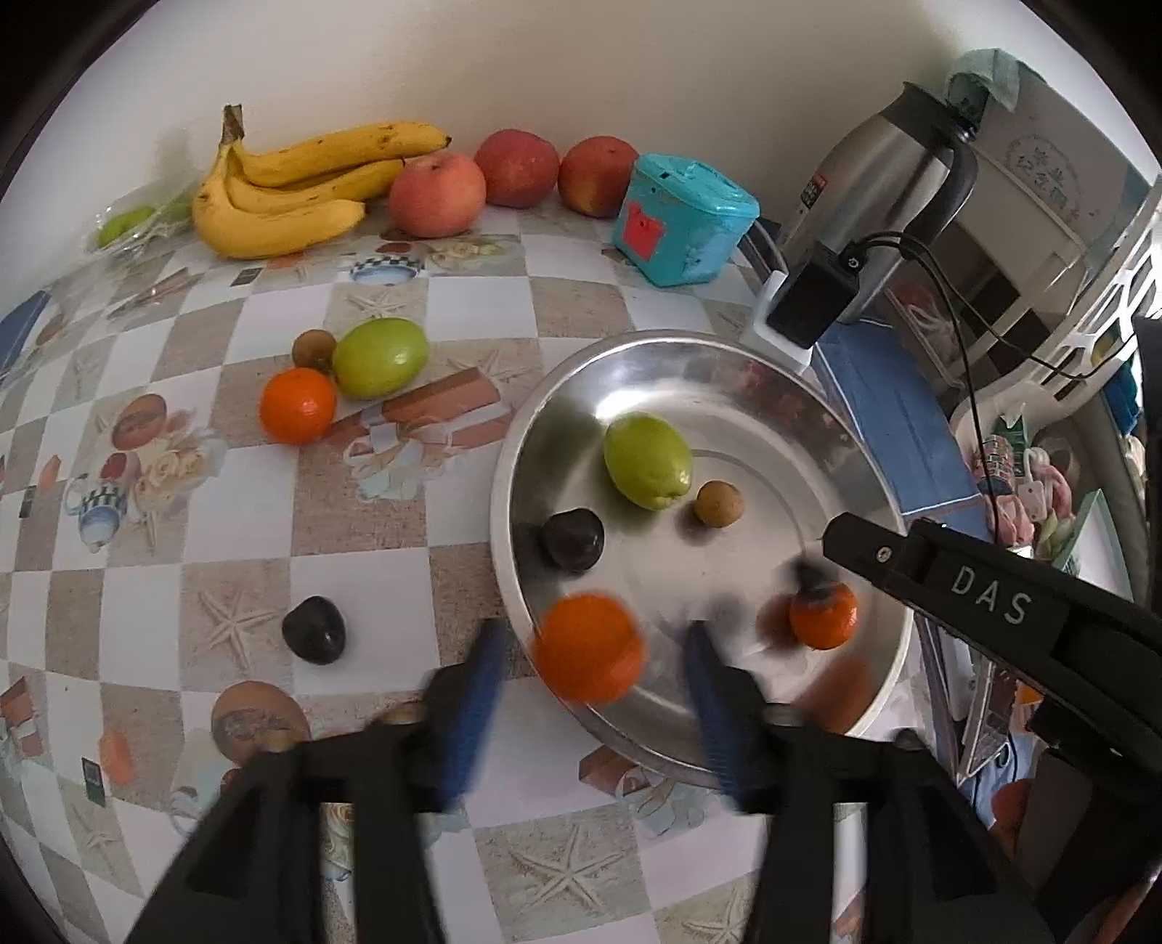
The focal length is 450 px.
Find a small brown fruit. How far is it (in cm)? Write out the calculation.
Position in the image: (720, 502)
Edge pixels: (710, 527), (728, 483)
Size in pixels = √((728 - 710)² + (527 - 483)²) = 48 px
Physical size ≈ 2.3 cm
Depth = focal length × physical size / size in pixels = 450 × 2.3 / 48 = 21.6 cm
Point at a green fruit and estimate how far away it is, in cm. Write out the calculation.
Position in the image: (647, 454)
Edge pixels: (618, 419), (675, 499)
Size in pixels = √((675 - 618)² + (499 - 419)²) = 98 px
Physical size ≈ 4.6 cm
Depth = focal length × physical size / size in pixels = 450 × 4.6 / 98 = 21.1 cm
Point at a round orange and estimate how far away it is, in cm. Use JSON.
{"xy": [296, 411], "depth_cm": 16.5}
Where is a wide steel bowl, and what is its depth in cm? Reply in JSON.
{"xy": [756, 428], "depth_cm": 25.7}
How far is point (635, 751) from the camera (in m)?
0.140
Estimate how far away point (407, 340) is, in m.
0.190
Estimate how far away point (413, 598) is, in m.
0.175
